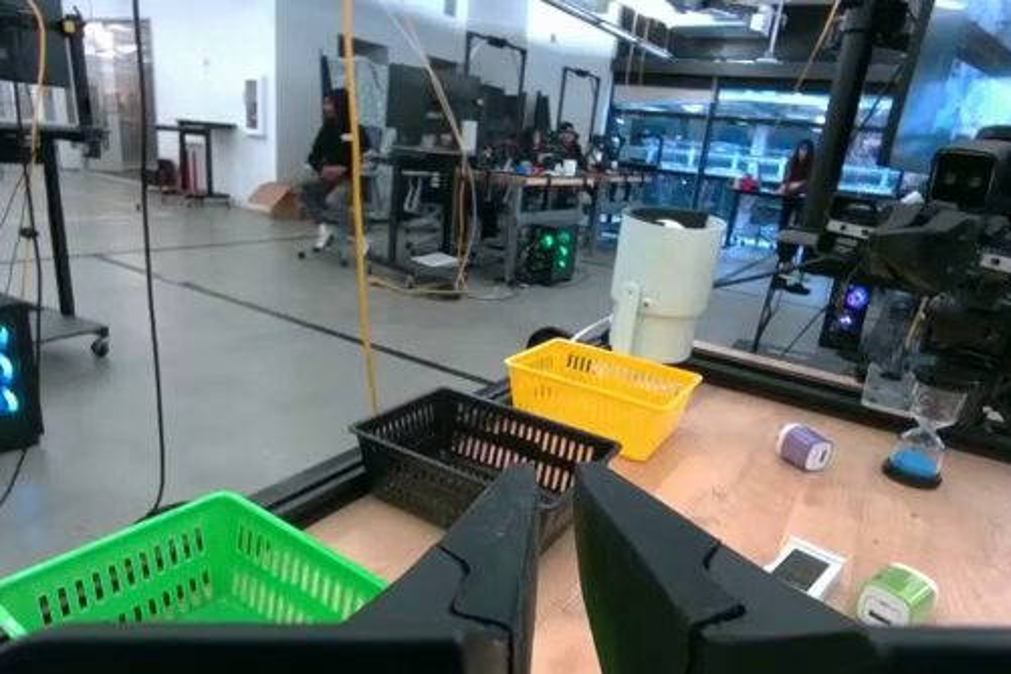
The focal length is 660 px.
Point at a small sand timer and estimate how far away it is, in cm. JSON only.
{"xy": [943, 386], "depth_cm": 54.8}
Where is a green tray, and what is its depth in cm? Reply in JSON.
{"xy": [212, 564], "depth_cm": 32.9}
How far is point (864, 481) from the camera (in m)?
0.55
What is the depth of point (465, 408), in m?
0.51
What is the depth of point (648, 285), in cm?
66.0
